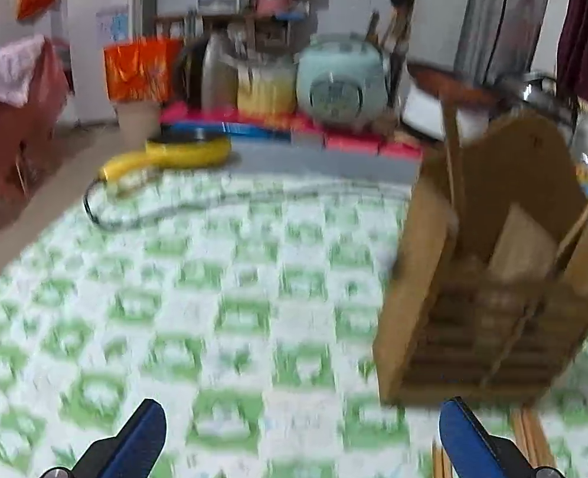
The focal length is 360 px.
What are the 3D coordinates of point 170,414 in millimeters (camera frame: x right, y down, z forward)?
(-78, 106, 197)

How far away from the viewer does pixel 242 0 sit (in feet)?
5.606

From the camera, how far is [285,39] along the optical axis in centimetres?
184.4

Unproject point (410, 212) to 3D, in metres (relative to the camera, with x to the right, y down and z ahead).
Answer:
(0.071, -0.018, 0.215)

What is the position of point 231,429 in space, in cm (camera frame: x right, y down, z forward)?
(-3.9, 11.3, 19.3)

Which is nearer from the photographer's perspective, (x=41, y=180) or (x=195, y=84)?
(x=195, y=84)

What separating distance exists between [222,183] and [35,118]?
1479 millimetres

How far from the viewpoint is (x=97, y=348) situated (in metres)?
0.234

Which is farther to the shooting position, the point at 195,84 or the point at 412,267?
the point at 195,84

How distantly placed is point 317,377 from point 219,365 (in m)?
0.068

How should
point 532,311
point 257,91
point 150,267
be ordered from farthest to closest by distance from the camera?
point 257,91, point 150,267, point 532,311

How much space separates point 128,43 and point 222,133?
1.455 m

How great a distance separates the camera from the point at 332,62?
29.56 inches

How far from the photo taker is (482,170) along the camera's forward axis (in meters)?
0.198

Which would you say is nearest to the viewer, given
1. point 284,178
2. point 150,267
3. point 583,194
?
point 583,194

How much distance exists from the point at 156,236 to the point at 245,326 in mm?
169

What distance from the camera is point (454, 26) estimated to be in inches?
68.95

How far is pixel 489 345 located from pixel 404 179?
1.563 feet

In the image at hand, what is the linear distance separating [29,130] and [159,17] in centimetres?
97.4

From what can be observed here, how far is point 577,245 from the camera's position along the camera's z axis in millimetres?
207

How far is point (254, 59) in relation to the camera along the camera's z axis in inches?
32.17

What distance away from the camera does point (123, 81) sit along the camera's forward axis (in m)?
1.651

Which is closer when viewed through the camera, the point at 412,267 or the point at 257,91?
the point at 412,267
